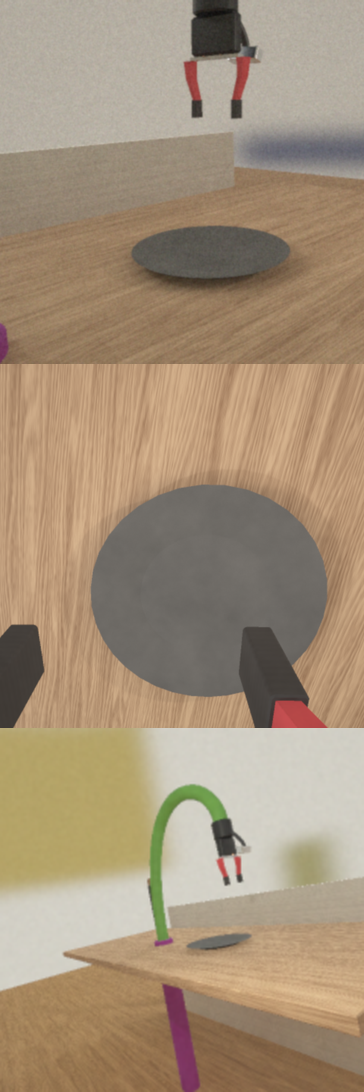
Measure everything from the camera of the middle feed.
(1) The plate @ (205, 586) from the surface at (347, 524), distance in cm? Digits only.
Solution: 15.1
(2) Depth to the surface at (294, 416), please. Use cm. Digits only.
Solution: 28.0
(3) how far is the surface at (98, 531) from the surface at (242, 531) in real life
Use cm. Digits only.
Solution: 14.5
